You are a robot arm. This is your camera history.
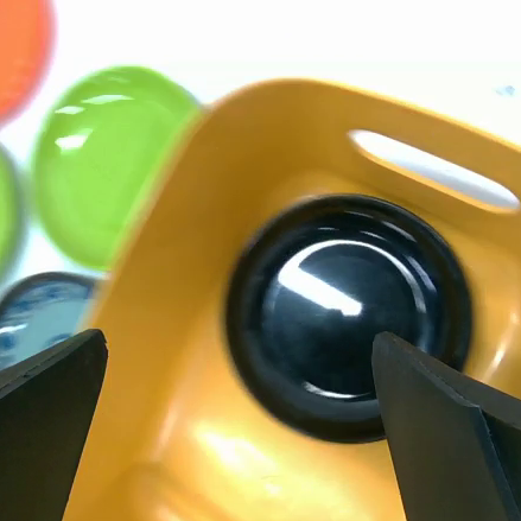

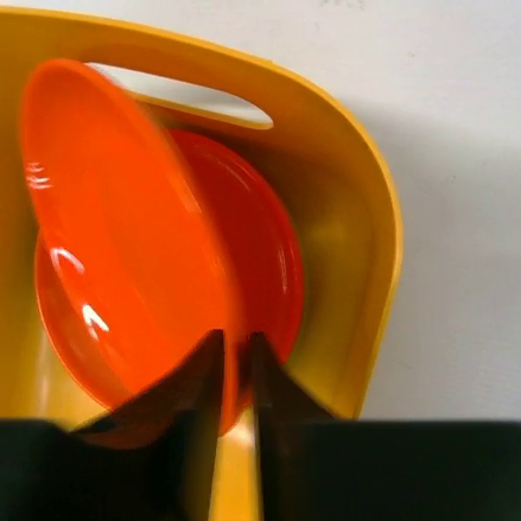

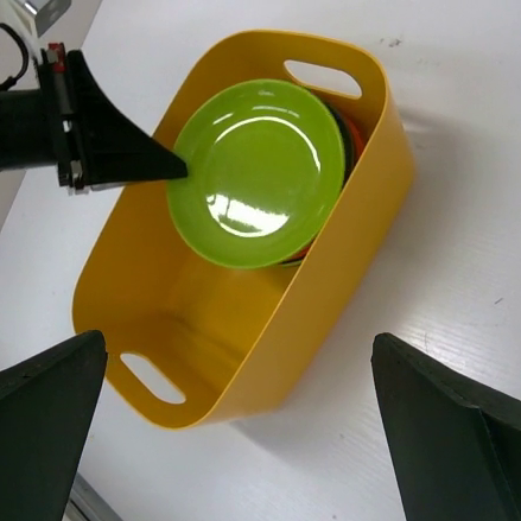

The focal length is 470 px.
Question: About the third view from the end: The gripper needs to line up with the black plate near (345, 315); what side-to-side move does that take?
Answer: Right: 61 millimetres.

